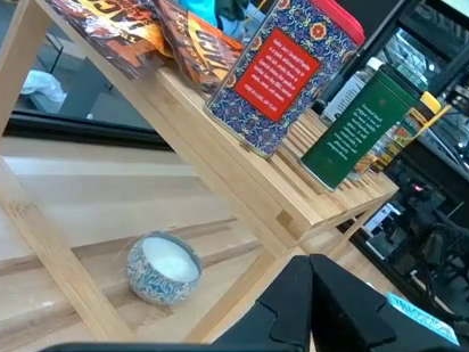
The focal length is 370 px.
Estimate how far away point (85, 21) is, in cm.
19.5
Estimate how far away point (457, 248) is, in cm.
71.2
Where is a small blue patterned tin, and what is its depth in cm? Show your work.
Pixel: (162, 289)
Opposite edges: (129, 253), (196, 286)
Size in pixels = √((196 − 129)² + (286 − 253)²) = 75 px
Actual size ≈ 6.3 cm
Distance = focal length × actual size / size in pixels = 370 × 6.3 / 75 = 31.1 cm
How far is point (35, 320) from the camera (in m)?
0.234
